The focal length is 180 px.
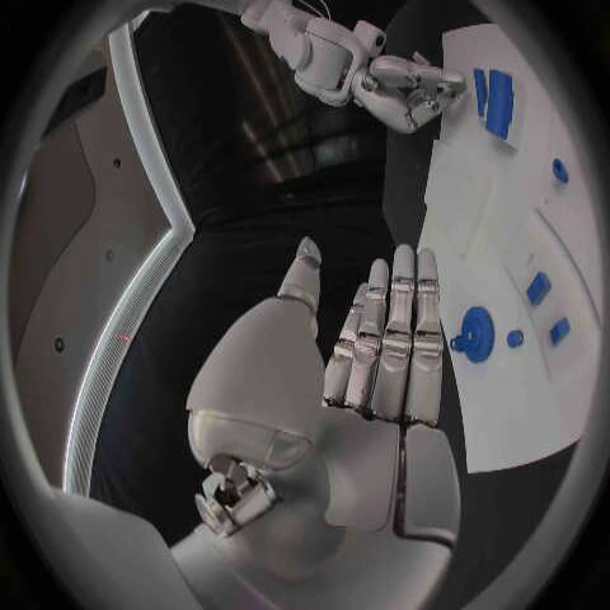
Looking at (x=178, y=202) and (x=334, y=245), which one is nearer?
(x=334, y=245)

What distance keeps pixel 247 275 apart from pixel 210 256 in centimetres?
53.2

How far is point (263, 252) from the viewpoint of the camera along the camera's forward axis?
1.105m

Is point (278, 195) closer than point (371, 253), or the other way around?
point (371, 253)

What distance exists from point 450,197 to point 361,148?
966 mm

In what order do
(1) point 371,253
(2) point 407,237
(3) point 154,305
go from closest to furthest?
(2) point 407,237, (1) point 371,253, (3) point 154,305

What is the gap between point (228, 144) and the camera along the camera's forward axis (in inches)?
40.08

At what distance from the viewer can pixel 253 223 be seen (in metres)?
1.346

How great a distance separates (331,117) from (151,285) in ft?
6.122

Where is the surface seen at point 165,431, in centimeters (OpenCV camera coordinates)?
(-75.4, 54.0, 64.5)

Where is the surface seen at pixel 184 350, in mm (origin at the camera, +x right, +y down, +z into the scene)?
(-733, 214, 875)

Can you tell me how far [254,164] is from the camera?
111.5cm

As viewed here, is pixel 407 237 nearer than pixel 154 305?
Yes

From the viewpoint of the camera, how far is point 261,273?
100.5 centimetres

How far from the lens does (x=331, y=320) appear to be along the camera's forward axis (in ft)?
2.468

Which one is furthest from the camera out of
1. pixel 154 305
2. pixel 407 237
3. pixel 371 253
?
pixel 154 305

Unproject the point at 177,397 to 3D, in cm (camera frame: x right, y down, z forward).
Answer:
(-70.7, 40.0, 73.6)

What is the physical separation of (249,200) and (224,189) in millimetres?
262

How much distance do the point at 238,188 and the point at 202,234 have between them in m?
0.619

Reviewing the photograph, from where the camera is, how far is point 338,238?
1.003 meters

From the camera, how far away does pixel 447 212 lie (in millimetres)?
214

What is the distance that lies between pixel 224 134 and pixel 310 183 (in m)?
0.738

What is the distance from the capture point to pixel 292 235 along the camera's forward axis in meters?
1.119
